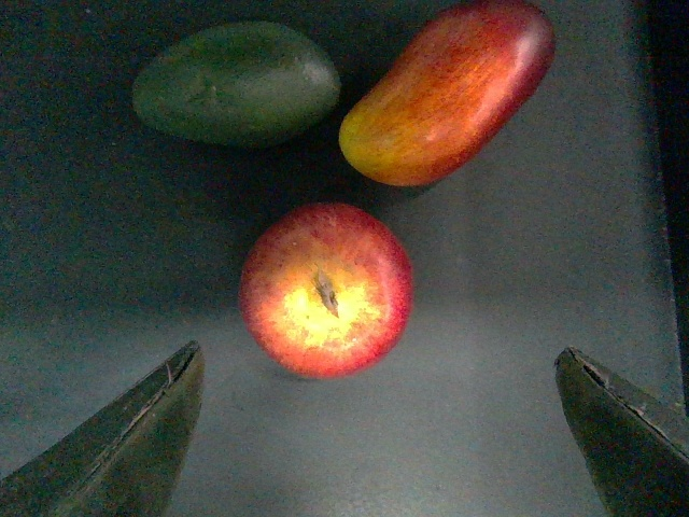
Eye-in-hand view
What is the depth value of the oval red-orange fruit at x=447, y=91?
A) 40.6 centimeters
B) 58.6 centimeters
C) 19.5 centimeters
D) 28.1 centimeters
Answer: C) 19.5 centimeters
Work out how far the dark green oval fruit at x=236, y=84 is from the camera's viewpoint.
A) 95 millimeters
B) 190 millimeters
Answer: B) 190 millimeters
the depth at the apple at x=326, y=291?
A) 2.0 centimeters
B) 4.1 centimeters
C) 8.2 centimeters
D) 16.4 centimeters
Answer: D) 16.4 centimeters
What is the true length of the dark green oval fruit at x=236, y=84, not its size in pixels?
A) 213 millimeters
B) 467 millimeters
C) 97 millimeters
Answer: C) 97 millimeters
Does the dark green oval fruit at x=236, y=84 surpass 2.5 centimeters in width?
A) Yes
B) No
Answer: A) Yes
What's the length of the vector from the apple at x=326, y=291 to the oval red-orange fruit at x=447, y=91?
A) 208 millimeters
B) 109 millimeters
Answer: B) 109 millimeters
